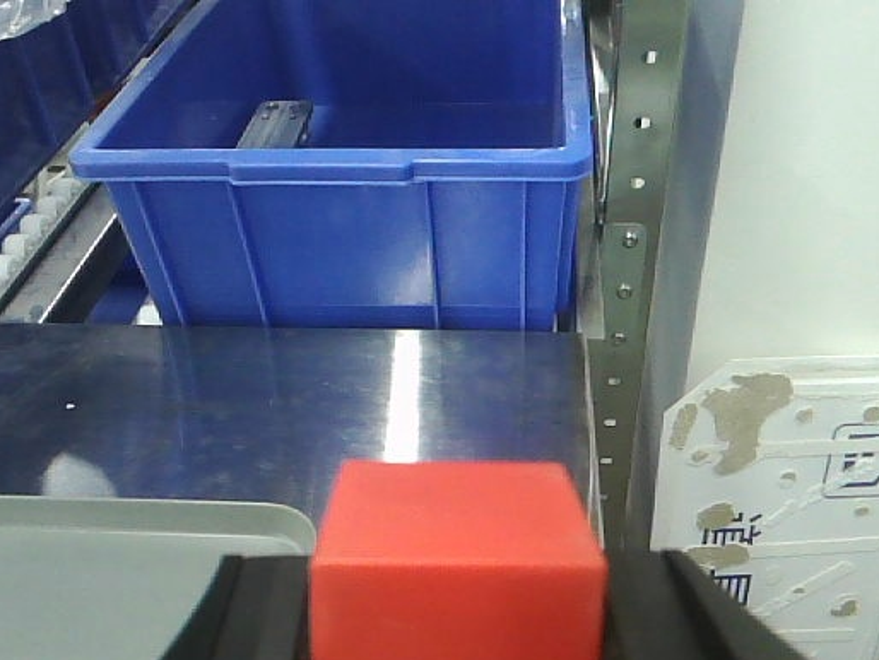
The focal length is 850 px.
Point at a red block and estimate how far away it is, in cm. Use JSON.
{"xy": [455, 633], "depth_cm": 9.4}
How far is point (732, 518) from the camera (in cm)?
97.3
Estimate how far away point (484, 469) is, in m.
0.116
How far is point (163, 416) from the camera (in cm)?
55.8
